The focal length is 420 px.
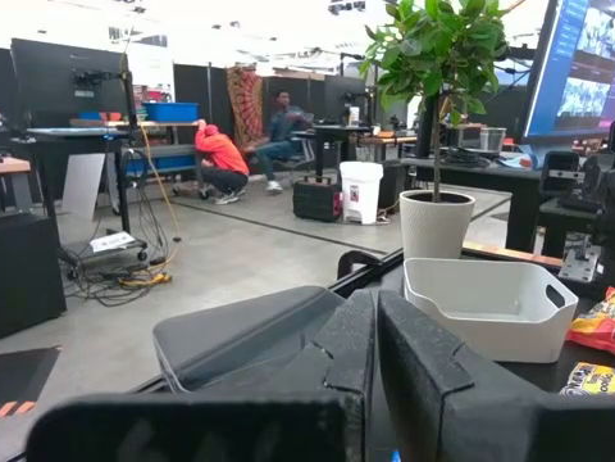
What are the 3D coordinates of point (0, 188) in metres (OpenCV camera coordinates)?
(-1.664, -0.233, 2.367)

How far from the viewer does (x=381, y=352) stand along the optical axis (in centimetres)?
9.0

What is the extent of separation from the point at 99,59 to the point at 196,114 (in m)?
1.814

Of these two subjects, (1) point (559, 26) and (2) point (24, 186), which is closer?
(1) point (559, 26)

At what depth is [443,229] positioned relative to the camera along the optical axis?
27.06 inches

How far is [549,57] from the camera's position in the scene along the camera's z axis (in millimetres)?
877

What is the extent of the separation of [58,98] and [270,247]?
1752 millimetres

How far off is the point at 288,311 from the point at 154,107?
14.093ft

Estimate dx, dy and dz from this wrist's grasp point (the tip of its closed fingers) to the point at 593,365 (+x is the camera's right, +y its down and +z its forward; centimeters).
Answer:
(28.5, 12.2, 30.5)

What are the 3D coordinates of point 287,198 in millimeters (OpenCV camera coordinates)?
(-237, -403, 5190)

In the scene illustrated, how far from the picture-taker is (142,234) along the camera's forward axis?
362.6 cm

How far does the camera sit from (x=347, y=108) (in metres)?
4.571

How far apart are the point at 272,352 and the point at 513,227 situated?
880 mm

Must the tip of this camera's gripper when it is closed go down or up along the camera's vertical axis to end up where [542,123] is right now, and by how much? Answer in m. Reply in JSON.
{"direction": "up", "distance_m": 0.278}

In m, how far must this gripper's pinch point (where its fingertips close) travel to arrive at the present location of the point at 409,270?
0.479

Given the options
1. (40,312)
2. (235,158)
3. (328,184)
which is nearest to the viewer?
(40,312)

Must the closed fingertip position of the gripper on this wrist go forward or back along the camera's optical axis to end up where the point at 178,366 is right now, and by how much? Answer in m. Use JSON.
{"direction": "forward", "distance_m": 0.312}

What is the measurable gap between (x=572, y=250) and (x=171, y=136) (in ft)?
14.676

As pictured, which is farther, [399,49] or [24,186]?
[24,186]

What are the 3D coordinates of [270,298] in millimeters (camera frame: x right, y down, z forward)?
(-40, 75, 468)

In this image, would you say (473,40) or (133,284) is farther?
(133,284)

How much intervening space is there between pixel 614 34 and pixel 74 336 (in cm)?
248.7

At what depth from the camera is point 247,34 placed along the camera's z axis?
5376 millimetres

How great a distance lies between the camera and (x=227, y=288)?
8.901 feet

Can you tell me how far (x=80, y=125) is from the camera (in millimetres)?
2807

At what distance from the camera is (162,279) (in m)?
2.797

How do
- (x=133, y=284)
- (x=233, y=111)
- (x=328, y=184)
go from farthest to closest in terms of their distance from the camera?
1. (x=233, y=111)
2. (x=328, y=184)
3. (x=133, y=284)
